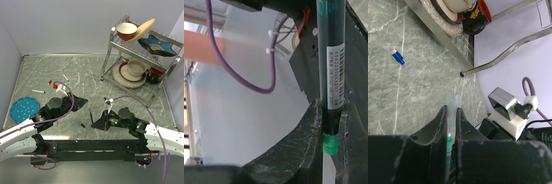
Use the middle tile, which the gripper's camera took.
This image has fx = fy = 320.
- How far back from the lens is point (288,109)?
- Around 46.6 cm.
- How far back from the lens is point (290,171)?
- Around 7.2 cm.
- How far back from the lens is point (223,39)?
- Around 76.0 cm.
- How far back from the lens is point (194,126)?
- Around 85.7 cm.
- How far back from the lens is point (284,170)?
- Around 7.4 cm.
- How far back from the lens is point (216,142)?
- Around 70.3 cm.
